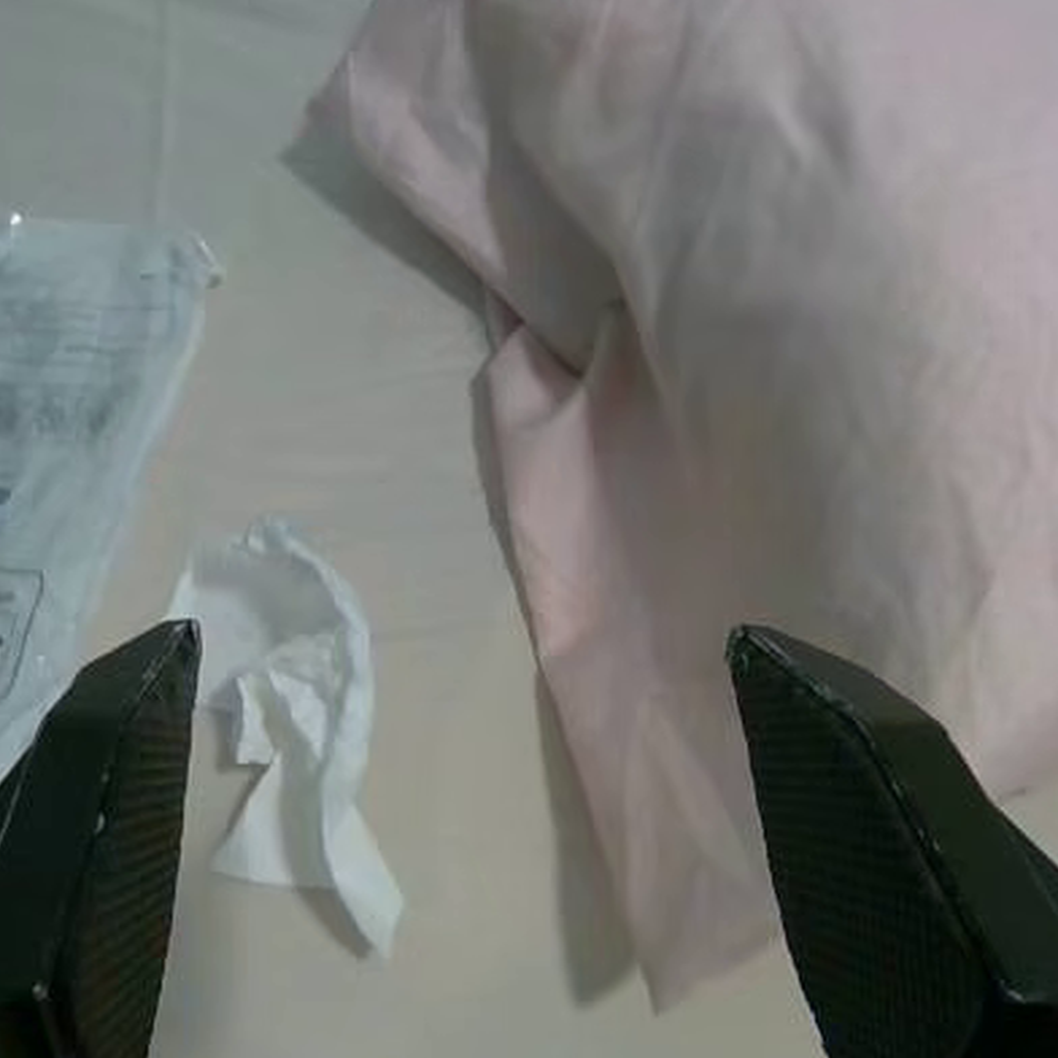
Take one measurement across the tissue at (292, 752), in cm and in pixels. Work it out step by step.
Actual size ≈ 11.9 cm
Edge pixels: (254, 528), (317, 898)
Size in the image = √((317 − 254)² + (898 − 528)²) = 375 px
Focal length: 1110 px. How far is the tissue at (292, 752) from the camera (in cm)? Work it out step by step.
Distance = focal length × actual size ÷ size in the image = 1110 × 11.9 ÷ 375 = 35.2 cm
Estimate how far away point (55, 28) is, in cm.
62.9
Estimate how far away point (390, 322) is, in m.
0.464
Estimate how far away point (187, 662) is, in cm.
11.1
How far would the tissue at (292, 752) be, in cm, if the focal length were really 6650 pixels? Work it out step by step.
Distance = focal length × actual size ÷ size in the image = 6650 × 11.9 ÷ 375 = 211.0 cm
